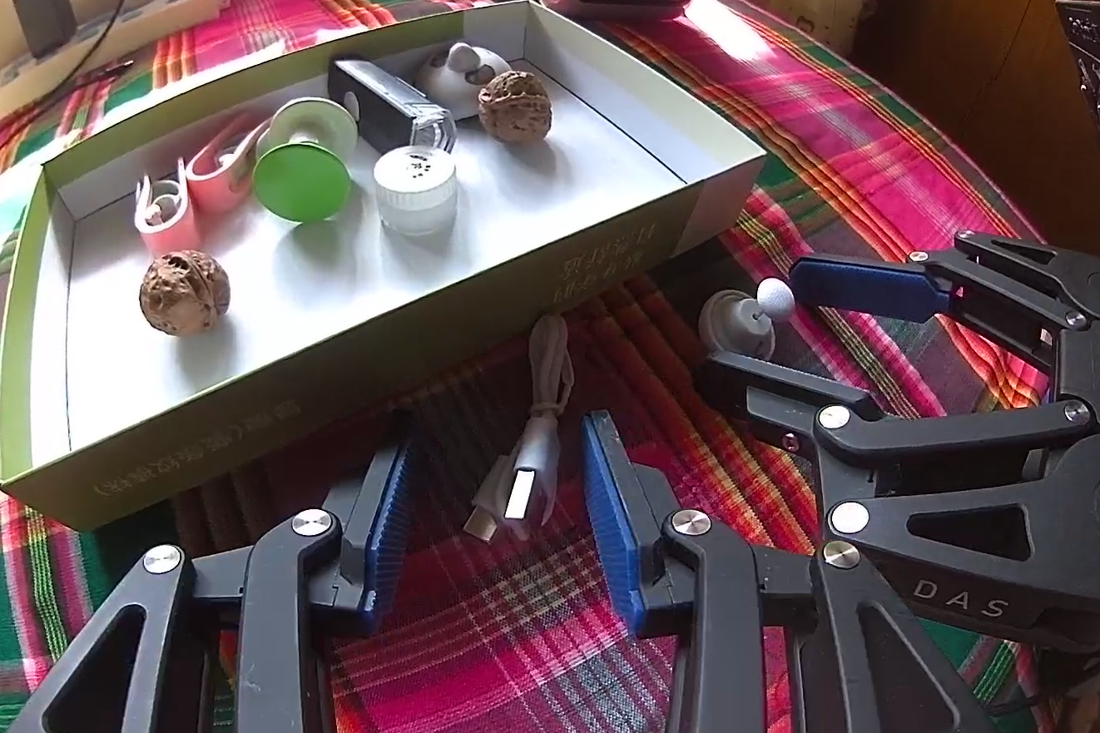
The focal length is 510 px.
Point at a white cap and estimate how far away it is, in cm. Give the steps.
Pixel: (413, 177)
Opposite edges: (376, 193), (456, 186)
Span in the image = √((456 - 376)² + (193 - 186)²) = 80 px
Actual span ≈ 2.5 cm
Distance from the camera = focal length · actual span / span in the image = 510 · 2.5 / 80 = 15.9 cm
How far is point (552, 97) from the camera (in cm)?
22.4
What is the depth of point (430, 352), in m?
0.125
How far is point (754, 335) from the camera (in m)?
0.131
